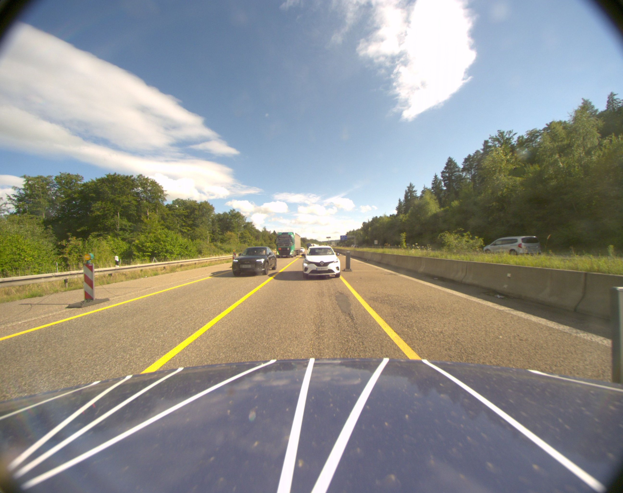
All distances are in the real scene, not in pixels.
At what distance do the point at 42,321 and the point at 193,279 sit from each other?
6.82m

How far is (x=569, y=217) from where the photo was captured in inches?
1020

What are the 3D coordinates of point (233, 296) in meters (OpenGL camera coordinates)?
(-2.78, -1.66, -7.70)

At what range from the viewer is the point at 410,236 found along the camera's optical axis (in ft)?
220

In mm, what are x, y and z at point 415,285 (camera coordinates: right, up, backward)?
(4043, -1433, -8619)

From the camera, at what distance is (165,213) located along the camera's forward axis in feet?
232

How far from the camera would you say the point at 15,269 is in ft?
43.7

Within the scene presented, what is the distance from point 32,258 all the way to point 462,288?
84.3 feet

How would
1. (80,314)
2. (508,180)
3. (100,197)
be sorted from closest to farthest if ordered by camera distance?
(80,314)
(508,180)
(100,197)

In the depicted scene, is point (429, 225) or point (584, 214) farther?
point (429, 225)

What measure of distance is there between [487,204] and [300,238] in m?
31.0

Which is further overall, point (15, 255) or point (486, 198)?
point (486, 198)

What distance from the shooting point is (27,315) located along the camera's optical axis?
19.4 ft

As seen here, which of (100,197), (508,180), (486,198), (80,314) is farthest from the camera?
(100,197)

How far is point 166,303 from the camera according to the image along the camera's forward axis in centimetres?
694

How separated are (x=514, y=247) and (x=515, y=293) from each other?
17.4 metres

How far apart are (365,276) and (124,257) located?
29.8m

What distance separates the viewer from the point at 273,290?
8.50 m

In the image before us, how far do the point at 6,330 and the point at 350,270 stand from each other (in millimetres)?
12742

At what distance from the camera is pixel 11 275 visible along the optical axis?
12.6 m

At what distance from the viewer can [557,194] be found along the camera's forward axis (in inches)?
937

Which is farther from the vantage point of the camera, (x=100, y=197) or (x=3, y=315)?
(x=100, y=197)

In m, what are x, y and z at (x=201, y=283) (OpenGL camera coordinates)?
(-5.42, -1.67, -10.65)
